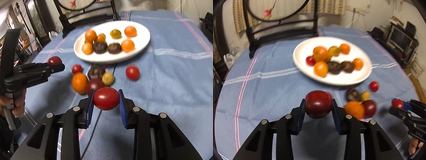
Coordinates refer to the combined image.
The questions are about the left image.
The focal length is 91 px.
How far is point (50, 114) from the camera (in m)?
0.062
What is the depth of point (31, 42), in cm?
138.7
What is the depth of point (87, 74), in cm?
21.8
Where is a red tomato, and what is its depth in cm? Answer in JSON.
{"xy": [106, 98], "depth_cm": 9.9}
